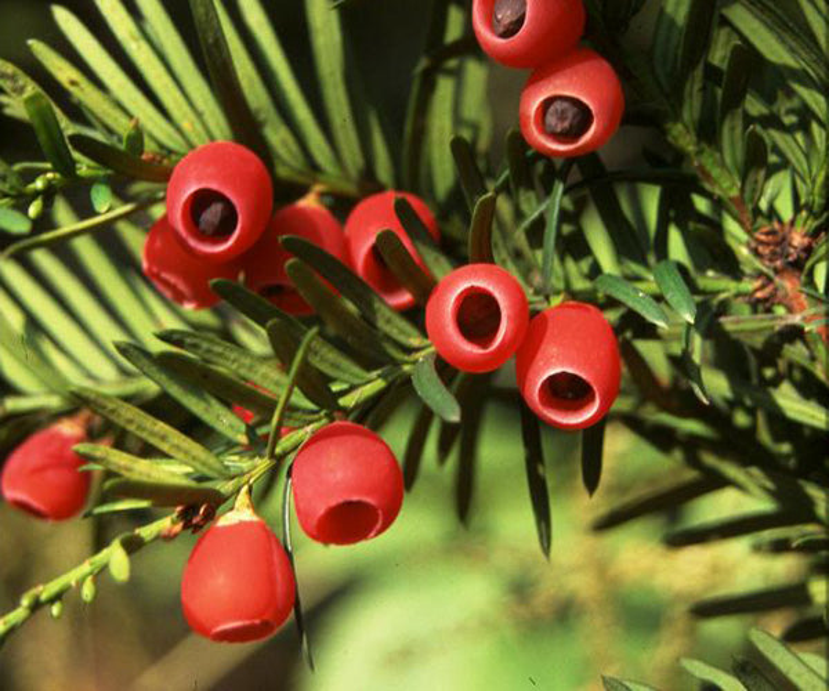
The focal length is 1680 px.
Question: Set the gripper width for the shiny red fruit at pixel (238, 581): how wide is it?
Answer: 10 mm.

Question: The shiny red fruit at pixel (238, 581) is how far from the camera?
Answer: 145 mm.

